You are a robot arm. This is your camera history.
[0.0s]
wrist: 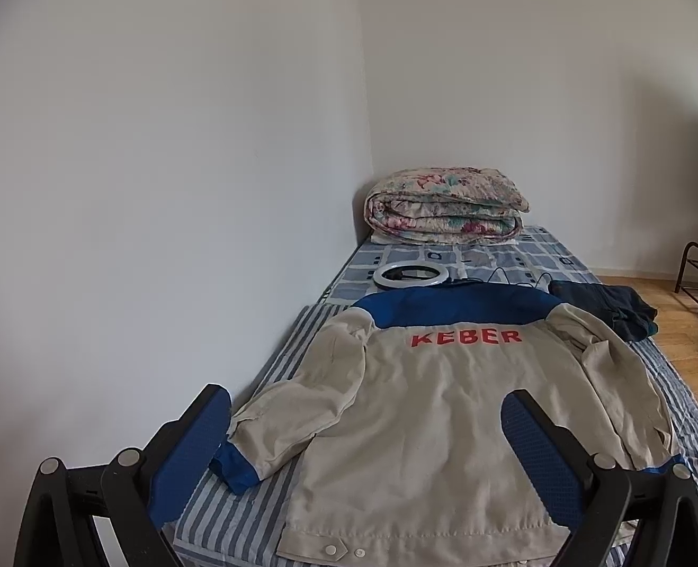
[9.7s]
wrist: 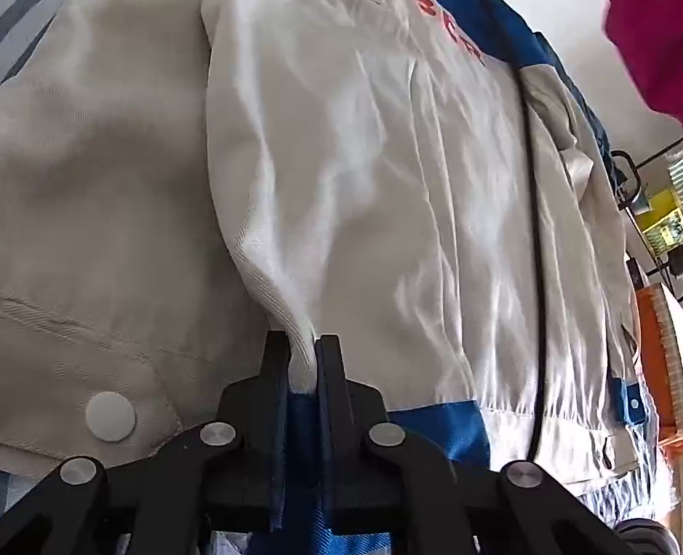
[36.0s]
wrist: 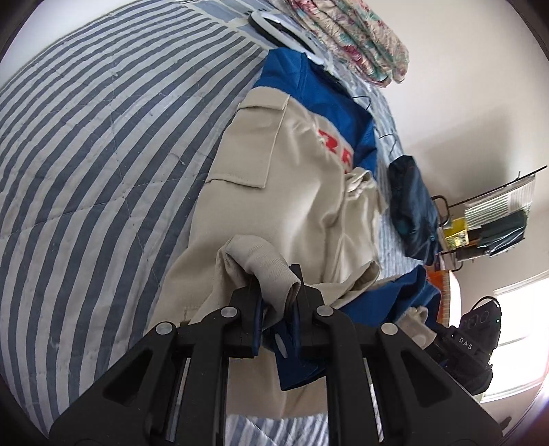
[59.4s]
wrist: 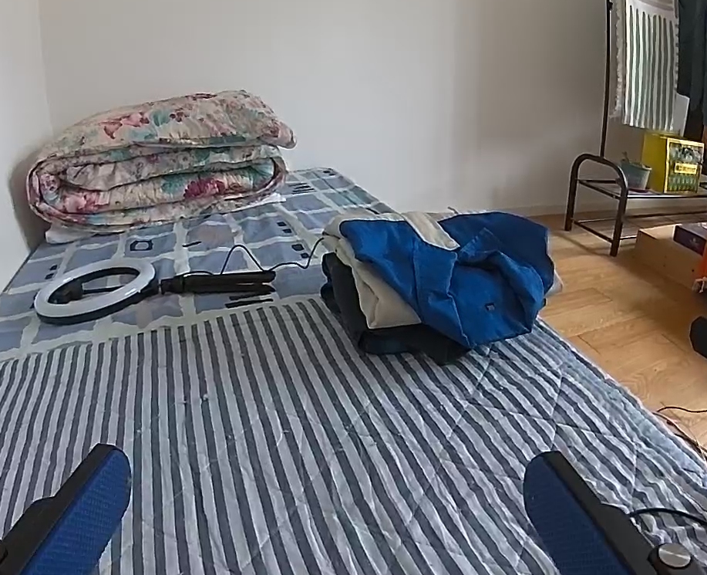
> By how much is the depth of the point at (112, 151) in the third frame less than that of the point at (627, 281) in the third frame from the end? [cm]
40.4
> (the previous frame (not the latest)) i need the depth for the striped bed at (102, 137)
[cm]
14.2
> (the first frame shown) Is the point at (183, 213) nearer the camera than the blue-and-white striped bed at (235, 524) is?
nope
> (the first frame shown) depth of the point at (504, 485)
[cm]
38.1
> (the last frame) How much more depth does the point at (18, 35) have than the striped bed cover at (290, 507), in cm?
66.5
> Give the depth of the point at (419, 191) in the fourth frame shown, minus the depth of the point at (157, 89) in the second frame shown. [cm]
195.5
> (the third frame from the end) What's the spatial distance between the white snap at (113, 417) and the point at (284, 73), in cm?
14.5
